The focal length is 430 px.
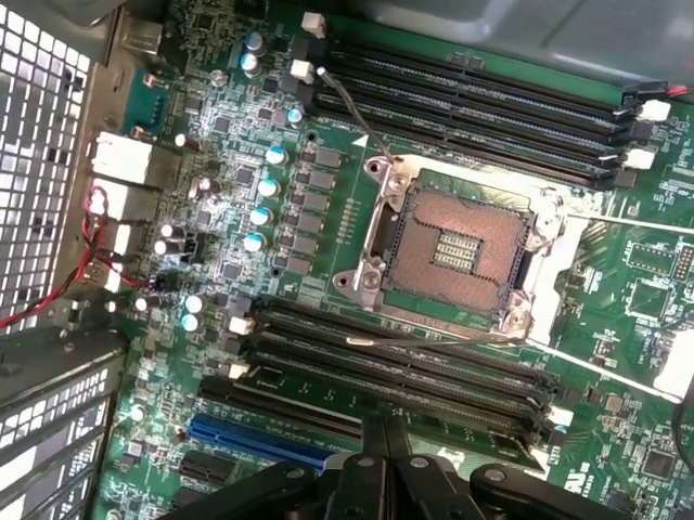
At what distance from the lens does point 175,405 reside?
216 millimetres

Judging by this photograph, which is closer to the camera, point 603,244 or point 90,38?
point 90,38

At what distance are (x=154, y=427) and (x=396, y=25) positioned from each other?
9.04 inches

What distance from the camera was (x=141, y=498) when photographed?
22.0 centimetres

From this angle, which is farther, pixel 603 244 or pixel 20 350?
pixel 603 244

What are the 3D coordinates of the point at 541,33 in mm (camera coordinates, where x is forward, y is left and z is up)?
(170, -79, 94)

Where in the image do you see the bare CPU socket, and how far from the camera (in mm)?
[461, 244], 200 mm

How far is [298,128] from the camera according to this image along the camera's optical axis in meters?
0.202

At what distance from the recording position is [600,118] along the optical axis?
0.626 feet

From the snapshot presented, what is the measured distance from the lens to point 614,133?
18.8 cm

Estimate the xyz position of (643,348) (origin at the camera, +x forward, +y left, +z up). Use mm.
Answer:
(199, -140, -39)

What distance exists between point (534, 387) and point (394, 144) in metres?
0.132

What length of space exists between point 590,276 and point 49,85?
0.236 m

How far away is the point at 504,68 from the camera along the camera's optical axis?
192 mm

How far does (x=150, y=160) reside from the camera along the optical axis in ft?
0.588

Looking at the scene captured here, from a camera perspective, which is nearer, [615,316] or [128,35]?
[128,35]

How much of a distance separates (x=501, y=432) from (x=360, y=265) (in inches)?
4.11

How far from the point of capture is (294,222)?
0.204 metres
